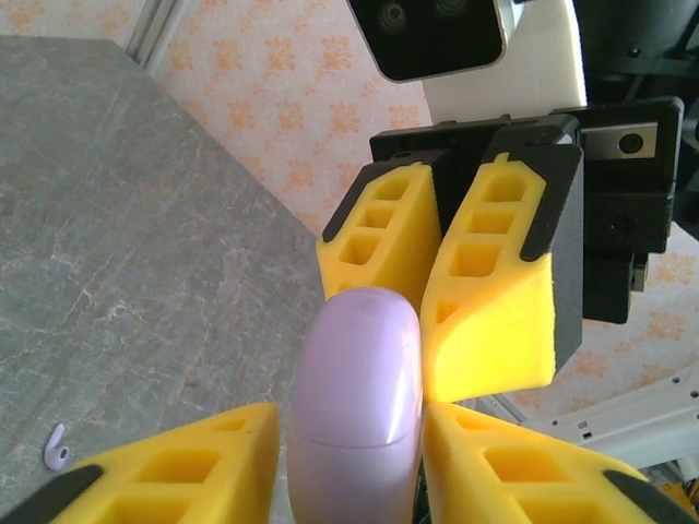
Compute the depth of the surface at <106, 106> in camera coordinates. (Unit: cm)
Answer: 57.5 cm
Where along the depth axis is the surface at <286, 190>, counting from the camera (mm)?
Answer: 761 mm
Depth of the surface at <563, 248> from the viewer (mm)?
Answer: 95 mm
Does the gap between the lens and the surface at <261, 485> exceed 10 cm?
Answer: no
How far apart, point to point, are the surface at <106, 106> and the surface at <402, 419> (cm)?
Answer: 64.8 cm
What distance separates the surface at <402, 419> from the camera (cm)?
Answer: 7.1 cm
